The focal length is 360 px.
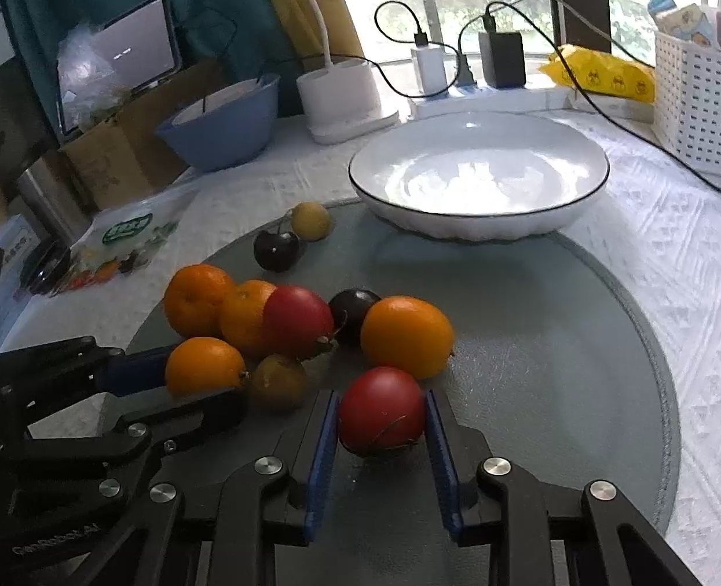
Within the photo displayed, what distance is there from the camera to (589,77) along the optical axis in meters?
0.274

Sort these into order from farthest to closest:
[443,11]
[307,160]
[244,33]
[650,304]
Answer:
[443,11], [244,33], [307,160], [650,304]

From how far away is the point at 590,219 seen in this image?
18.6cm

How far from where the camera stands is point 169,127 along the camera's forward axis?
36.0 cm

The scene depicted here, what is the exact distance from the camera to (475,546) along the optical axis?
9.3 cm

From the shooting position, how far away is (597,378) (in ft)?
0.395

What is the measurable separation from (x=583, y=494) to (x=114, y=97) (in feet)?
1.916

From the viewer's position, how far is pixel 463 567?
3.52 inches

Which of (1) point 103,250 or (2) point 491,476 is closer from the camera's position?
(2) point 491,476

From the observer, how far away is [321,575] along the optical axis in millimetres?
98

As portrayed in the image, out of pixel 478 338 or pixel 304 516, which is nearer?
pixel 304 516

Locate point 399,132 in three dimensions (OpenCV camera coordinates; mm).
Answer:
(31, -133, 273)

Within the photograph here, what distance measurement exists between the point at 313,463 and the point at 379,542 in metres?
0.053

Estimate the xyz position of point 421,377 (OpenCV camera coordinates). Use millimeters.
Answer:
(24, 33, 135)

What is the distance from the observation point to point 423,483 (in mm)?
115

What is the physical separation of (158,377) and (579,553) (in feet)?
0.567

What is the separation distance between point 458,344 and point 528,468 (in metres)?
0.063
